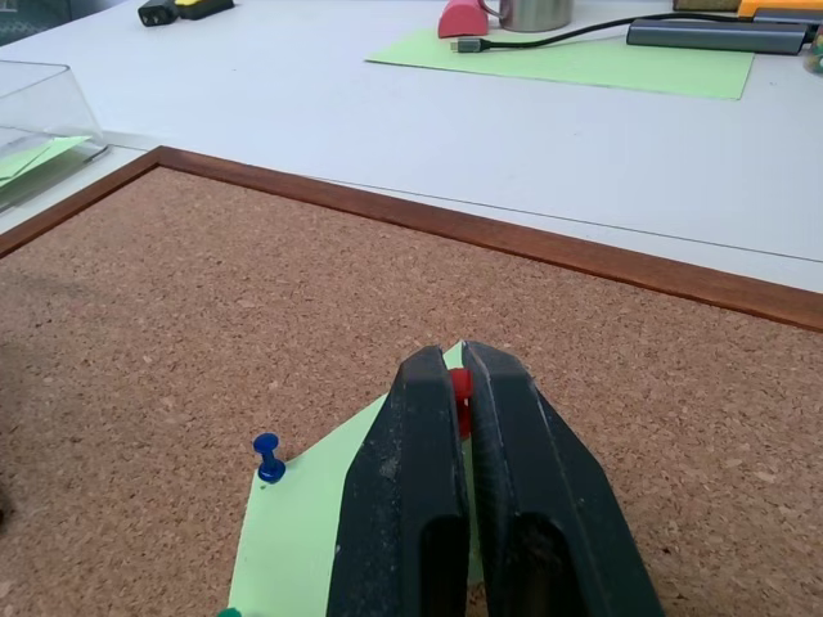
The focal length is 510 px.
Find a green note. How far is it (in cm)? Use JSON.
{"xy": [710, 73], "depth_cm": 35.7}
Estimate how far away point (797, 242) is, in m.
0.215
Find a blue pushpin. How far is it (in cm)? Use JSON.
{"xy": [273, 468], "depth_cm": 14.3}
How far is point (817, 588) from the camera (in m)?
0.113
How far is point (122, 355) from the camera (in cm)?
19.0
